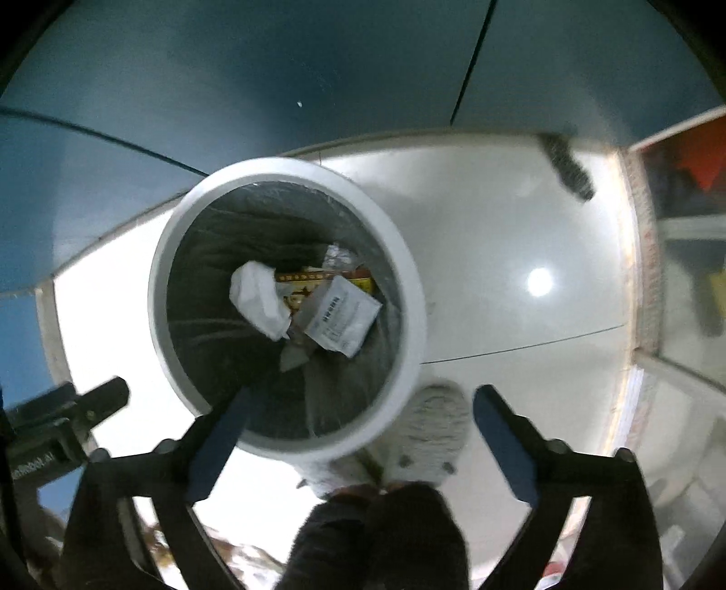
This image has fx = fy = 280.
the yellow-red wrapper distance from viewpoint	34 cm
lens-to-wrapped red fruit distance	not in the image
